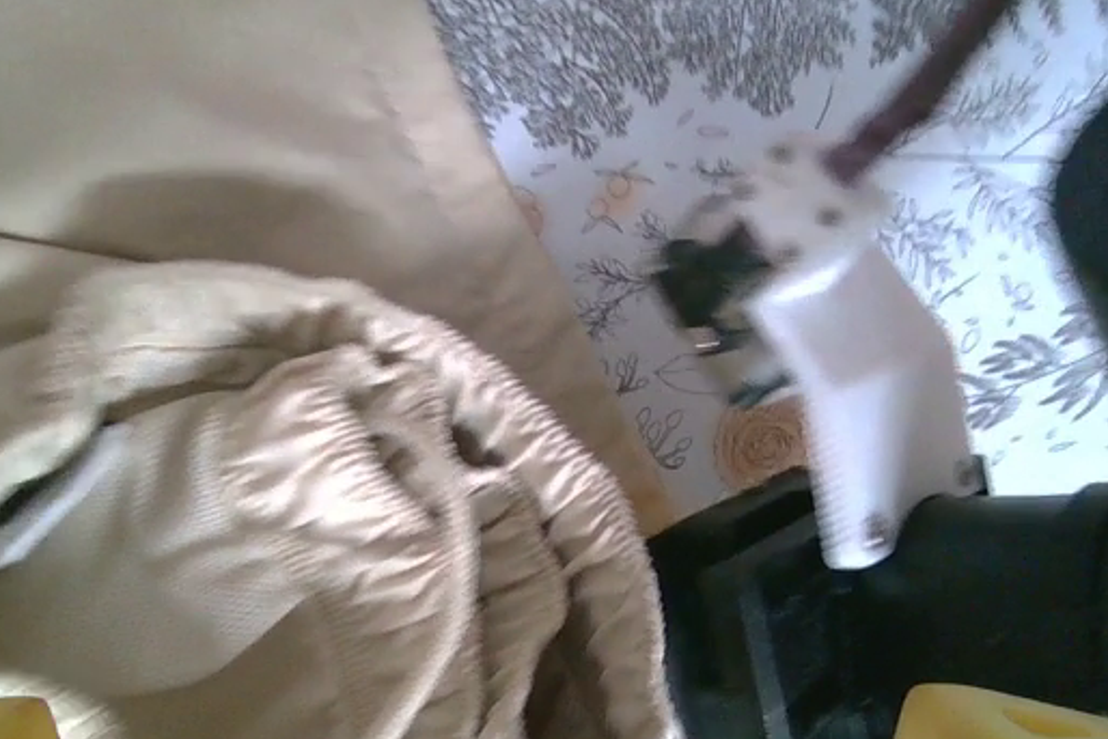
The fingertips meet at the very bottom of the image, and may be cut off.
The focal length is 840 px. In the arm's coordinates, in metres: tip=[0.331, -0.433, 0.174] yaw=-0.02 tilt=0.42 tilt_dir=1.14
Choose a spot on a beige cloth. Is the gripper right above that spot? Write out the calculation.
Beige cloth: at (24, 100)
Going straight down, the gripper lands at: (407, 570)
Error right in the image ≈ -0.091 m
Error up in the image ≈ 0.114 m
Image right, in the arm's axes = (cos(yaw), sin(yaw)) = (cos(-0.02), sin(-0.02)) = (1.000, -0.020)
Image up, in the arm's axes = (-sin(yaw), cos(yaw)) = (0.020, 1.000)
Move = error right × image right + error up × image up = -0.091 × (1.000, -0.020) + 0.114 × (0.020, 1.000) = (-0.089, 0.116) m
Target = tip + move = (0.331, -0.433) + (-0.089, 0.116) = (0.242, -0.317) m
Length of the move = √((-0.089)² + 0.116²) = 0.146 m
Lined up (within 0.02 m)? 0.146 ≥ 0.02, so no
